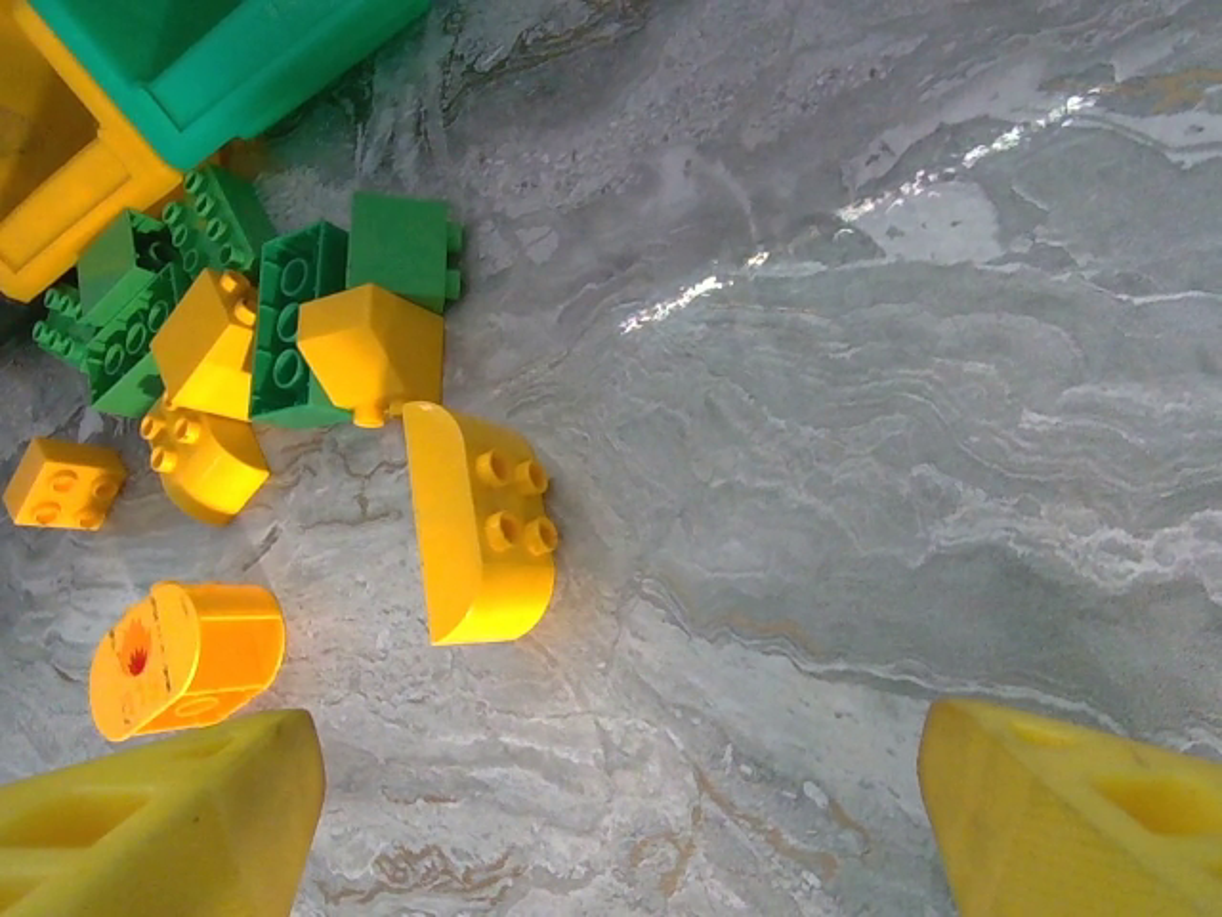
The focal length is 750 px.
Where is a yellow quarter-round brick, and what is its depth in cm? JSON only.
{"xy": [474, 533], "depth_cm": 18.0}
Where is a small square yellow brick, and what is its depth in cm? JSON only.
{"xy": [65, 482], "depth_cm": 30.4}
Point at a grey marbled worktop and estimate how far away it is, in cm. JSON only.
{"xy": [917, 381], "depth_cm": 16.5}
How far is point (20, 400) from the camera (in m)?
0.386
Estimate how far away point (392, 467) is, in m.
0.242
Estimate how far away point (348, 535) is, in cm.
24.7
